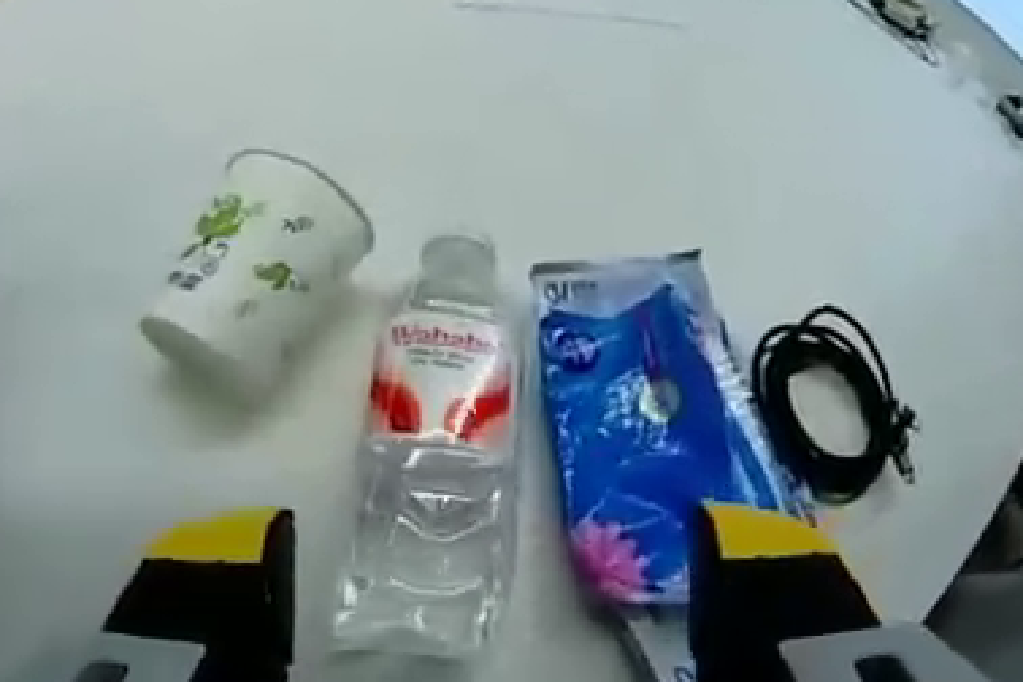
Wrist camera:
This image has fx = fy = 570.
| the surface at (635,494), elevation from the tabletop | 2.5 centimeters |
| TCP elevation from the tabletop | 8.7 centimeters |
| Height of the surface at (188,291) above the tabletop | 5.3 centimeters |
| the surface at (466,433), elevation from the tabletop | 5.4 centimeters |
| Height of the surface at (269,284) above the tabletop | 5.1 centimeters |
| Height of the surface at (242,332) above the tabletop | 4.8 centimeters |
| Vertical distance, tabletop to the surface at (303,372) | 0.0 centimeters |
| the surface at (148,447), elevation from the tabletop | 0.0 centimeters |
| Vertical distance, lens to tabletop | 21.1 centimeters |
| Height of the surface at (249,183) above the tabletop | 6.0 centimeters |
